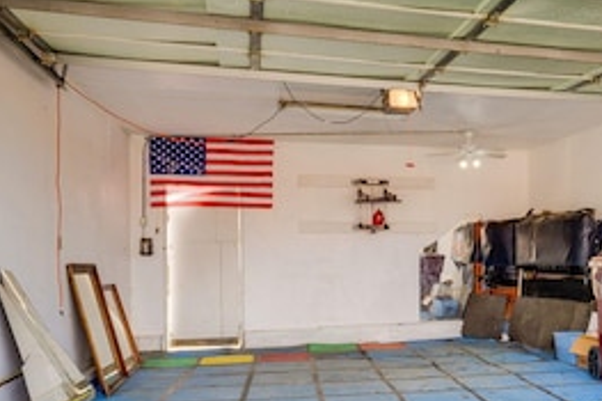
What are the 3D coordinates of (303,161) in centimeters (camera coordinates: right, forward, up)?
(14, 904, 55)

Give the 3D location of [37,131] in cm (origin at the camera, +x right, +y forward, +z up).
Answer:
(-203, 527, 51)

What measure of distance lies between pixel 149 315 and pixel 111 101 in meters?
3.19

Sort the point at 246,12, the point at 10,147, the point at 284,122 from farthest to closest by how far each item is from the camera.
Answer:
the point at 284,122
the point at 10,147
the point at 246,12

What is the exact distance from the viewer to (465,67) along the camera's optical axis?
446cm

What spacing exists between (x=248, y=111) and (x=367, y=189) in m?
2.64

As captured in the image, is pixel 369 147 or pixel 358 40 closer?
pixel 358 40

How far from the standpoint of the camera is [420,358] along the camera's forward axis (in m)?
7.04

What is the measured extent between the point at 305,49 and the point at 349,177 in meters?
4.86

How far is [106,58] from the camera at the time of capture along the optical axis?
4.93 meters

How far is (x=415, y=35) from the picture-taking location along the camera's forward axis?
3802 millimetres

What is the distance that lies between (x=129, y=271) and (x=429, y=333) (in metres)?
4.51

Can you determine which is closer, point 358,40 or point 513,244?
point 358,40

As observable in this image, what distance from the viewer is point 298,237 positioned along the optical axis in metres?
9.02

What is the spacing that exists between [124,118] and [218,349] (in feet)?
11.1

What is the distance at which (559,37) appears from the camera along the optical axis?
3.68 metres

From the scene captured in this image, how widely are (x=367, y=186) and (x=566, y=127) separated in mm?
3137

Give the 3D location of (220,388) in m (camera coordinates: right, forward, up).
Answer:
(-0.75, 5.93, -1.92)

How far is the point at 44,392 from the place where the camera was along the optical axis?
441 centimetres

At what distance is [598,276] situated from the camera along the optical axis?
17.2 ft

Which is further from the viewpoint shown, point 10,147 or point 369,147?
point 369,147

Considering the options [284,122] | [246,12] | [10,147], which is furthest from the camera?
[284,122]

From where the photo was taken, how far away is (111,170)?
25.4 feet
